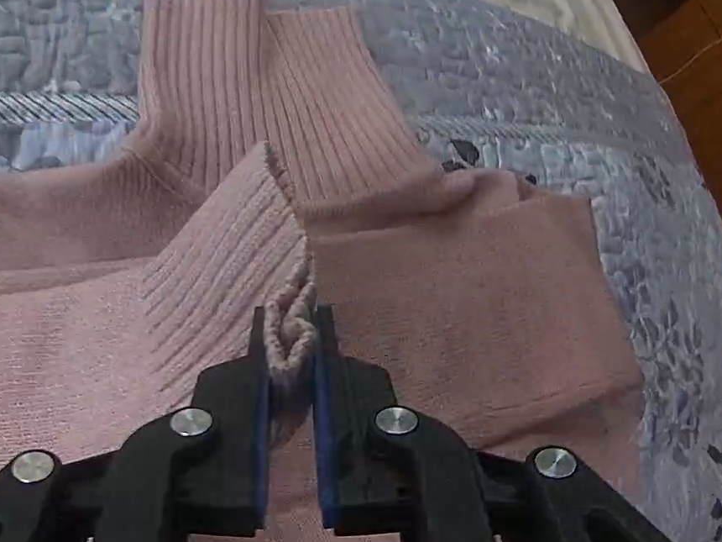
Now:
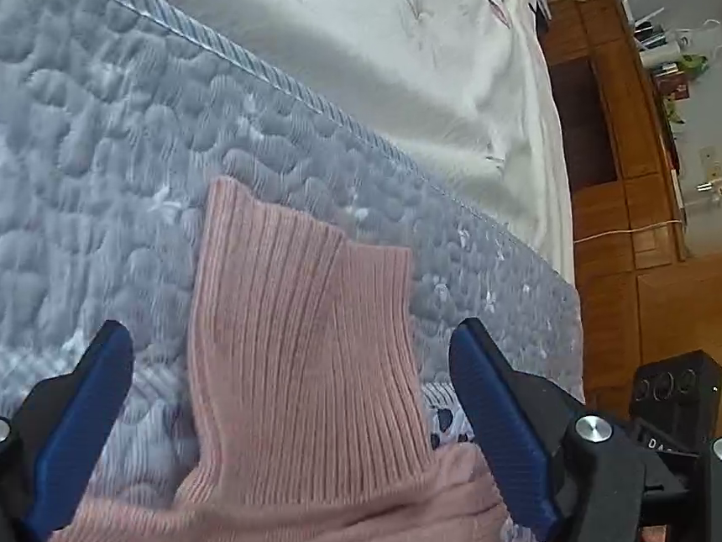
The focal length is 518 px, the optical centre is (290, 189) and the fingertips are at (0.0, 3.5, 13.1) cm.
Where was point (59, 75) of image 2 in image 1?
out of view
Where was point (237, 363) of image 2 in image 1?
[179, 83]
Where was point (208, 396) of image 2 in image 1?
[147, 97]
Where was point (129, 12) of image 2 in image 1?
out of view
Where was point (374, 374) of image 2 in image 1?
[340, 96]
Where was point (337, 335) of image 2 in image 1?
[288, 69]
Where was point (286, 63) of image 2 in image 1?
out of view
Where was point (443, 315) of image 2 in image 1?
[429, 63]
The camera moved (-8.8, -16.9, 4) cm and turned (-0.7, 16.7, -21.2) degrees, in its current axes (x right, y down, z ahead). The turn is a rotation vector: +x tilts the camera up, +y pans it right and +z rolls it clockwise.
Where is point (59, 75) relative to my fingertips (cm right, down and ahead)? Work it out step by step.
Match in image 1: out of view, so can't triangulate
Depth by eye ≈ 18.4 cm
Right of the camera ≈ -9.0 cm
Down from the camera ≈ -4.5 cm
From the fingertips = (right, down, depth) − fingertips = (-9.0, -4.5, 18.4) − (0.0, 3.5, 13.1) = (-9.0, -8.0, 5.3) cm
Between the fingers? no
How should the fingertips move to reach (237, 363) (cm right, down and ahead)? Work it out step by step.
Match in image 1: (179, 83)
Lens distortion: small
Corrected for the turn = (179, 83) rotated by (0.7, -16.7, 21.2) degrees = (63, -1)
Parallax in y = -1 − 363 = -364 px
Pixels from centre = -1 − 189 = -190 px
Depth = (focal length × move down − pixels from centre × move ahead) / parallax = (518 × (-16.9) − (-190) × 4) / (-364) = (-8754.2 − (-760)) / (-364) = -7994.2 / (-364) = 22.0 cm
Right of the camera ≈ -2.4 cm
Down from the camera ≈ 7.7 cm
From the fingertips = (right, down, depth) − fingertips = (-2.4, 7.7, 22.0) − (0.0, 3.5, 13.1) = (-2.4, 4.2, 8.9) cm
Between the fingers? no
